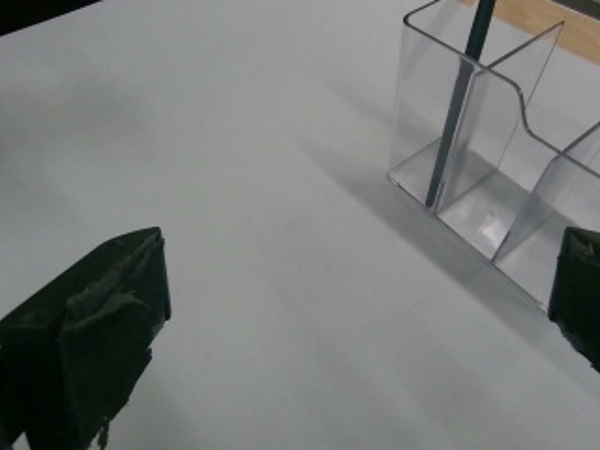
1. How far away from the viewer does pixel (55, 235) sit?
About 9.9 inches.
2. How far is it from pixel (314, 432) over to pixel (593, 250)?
About 5.6 inches.
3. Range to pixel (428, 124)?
About 7.6 inches.
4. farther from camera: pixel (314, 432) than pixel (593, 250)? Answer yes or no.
Yes.
